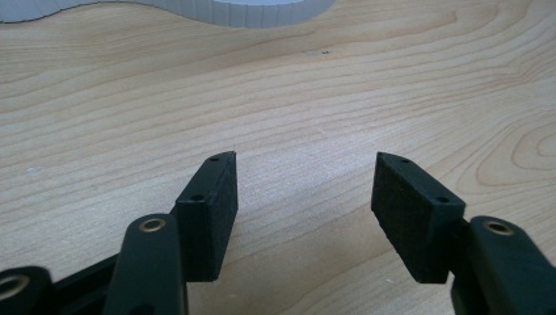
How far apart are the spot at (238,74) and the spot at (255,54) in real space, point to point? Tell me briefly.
Roughly 0.8 inches.
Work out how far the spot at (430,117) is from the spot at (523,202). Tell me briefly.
About 2.4 inches apart.
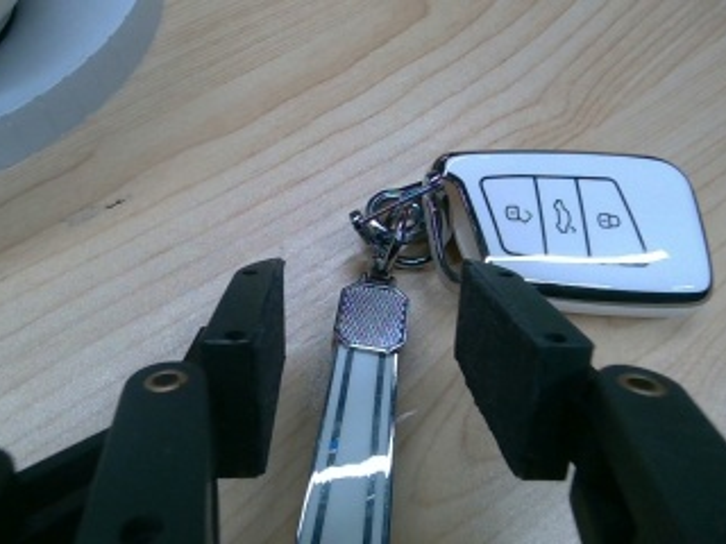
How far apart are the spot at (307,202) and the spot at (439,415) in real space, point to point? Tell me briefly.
Roughly 2.6 inches.
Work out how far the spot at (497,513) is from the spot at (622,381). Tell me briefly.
About 2.1 inches apart.
